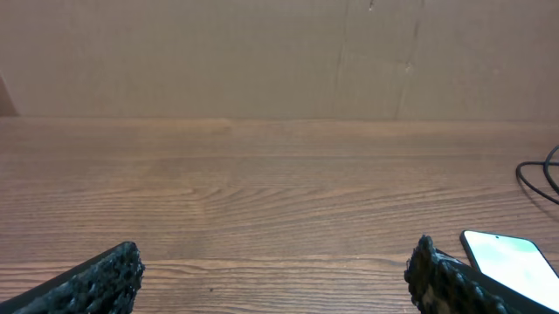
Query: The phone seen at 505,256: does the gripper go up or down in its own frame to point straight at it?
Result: down
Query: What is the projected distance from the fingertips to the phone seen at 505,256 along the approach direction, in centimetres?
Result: 15.4
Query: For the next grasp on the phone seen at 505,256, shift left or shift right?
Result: right
